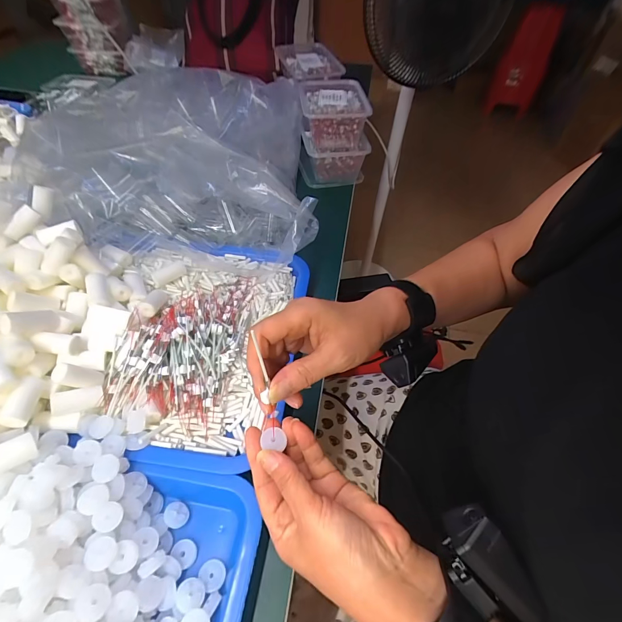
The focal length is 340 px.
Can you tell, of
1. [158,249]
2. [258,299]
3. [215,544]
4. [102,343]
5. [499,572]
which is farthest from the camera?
[158,249]

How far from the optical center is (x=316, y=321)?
0.257 meters

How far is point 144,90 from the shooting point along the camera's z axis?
53.6 cm

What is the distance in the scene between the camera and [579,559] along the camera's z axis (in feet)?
0.604

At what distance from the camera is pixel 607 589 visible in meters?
0.174

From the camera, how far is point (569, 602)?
191mm

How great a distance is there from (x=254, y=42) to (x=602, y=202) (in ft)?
2.282

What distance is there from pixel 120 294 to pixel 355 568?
13.88 inches

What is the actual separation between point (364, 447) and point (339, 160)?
1.673 ft

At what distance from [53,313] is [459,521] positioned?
1.289ft

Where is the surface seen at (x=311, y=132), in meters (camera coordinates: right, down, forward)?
(0.001, -0.327, 0.617)

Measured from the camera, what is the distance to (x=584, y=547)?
0.185 meters

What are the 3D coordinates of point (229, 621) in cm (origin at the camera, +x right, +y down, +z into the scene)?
(-5.8, 22.4, 24.2)

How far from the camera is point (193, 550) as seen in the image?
0.286 meters

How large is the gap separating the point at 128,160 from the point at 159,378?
0.321 m

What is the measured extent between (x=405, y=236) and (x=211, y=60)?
1381 mm

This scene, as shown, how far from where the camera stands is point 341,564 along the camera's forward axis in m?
0.202

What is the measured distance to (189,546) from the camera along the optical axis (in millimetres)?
287

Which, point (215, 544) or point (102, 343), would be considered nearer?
point (215, 544)

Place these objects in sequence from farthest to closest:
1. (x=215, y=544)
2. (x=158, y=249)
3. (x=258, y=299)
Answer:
(x=158, y=249)
(x=258, y=299)
(x=215, y=544)

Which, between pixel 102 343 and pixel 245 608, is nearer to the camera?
pixel 245 608

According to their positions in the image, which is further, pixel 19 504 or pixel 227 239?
pixel 227 239

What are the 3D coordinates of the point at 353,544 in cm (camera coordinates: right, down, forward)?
(2.6, 14.4, 20.7)
